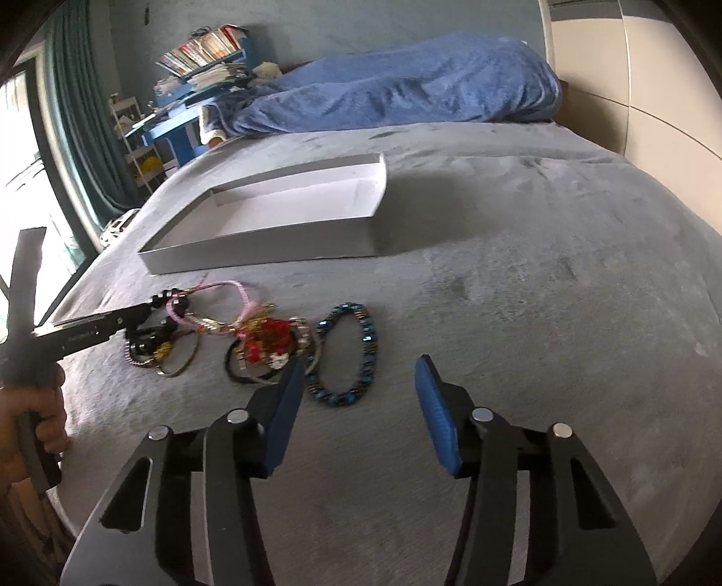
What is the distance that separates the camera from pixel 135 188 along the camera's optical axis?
1.479m

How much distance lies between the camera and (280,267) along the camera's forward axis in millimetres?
241

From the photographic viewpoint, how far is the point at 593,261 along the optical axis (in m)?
0.179

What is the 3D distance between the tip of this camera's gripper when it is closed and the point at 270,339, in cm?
6.3

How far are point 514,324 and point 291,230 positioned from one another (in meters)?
0.178

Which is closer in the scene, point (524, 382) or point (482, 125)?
point (524, 382)

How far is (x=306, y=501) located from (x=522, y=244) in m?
0.243

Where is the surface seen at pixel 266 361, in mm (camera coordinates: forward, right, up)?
(152, -53, -38)

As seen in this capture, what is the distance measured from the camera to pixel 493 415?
7.3 centimetres

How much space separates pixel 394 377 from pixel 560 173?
1.403ft

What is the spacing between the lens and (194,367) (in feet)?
0.556

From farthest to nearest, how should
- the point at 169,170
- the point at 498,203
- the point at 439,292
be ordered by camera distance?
1. the point at 169,170
2. the point at 498,203
3. the point at 439,292

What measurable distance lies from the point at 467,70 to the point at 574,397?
102.6 cm

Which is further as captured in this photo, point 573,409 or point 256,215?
point 256,215

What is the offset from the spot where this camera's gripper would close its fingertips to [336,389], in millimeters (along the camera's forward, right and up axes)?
(17, -12, -15)

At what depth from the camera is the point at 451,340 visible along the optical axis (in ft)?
0.514

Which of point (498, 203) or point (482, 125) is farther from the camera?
point (482, 125)

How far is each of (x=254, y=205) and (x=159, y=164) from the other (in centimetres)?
210.6

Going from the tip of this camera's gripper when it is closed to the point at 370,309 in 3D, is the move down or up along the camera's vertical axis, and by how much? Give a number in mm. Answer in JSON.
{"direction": "up", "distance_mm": 27}

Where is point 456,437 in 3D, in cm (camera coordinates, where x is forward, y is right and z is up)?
(6.9, 2.9, -4.1)

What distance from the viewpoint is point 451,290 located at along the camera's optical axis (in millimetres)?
187

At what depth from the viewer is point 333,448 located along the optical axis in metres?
0.120

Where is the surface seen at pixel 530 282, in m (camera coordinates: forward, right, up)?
(0.178, 0.129, 0.010)

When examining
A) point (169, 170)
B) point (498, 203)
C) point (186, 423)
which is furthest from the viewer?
point (169, 170)

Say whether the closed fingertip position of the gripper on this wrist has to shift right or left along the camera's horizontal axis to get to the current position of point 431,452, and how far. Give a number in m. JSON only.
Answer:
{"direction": "right", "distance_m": 0.033}

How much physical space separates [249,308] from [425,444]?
147 millimetres

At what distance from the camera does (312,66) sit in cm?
92.9
